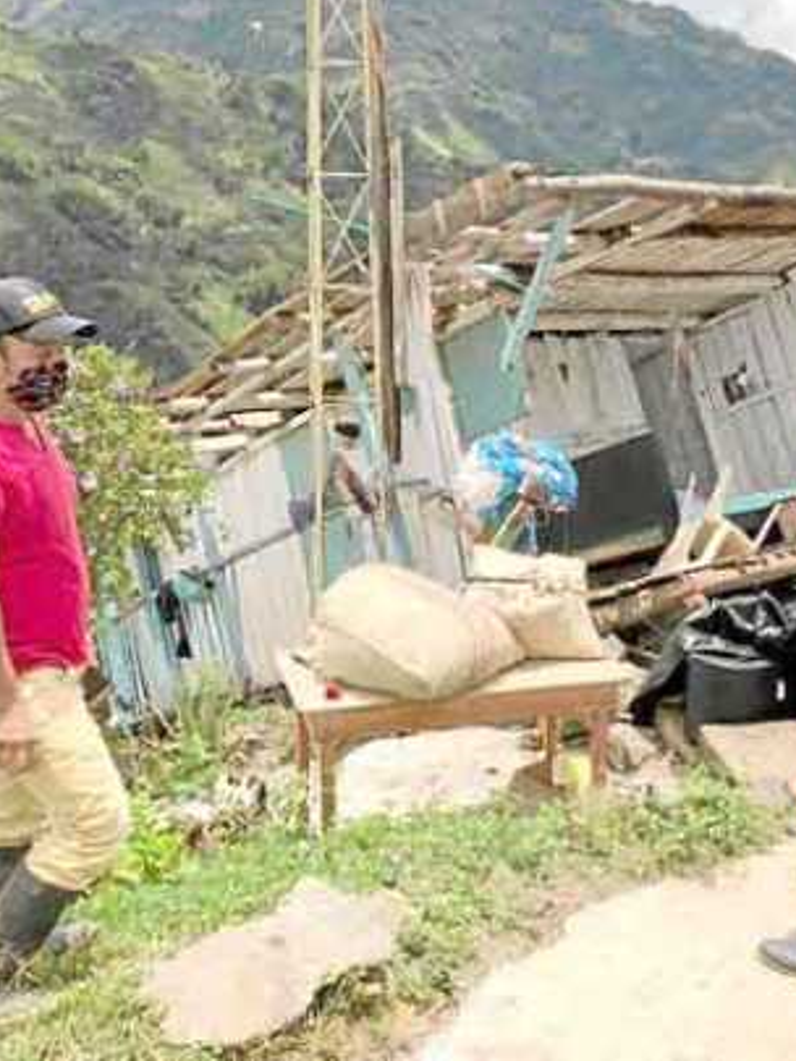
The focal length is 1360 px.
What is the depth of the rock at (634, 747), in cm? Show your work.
Edges: (607, 753), (660, 753)
Real span ≈ 28.1 cm
Apparent span = 660 − 607 = 53 px
Depth = focal length × real span ÷ apparent span = 1360 × 28.1 ÷ 53 = 721.1 cm
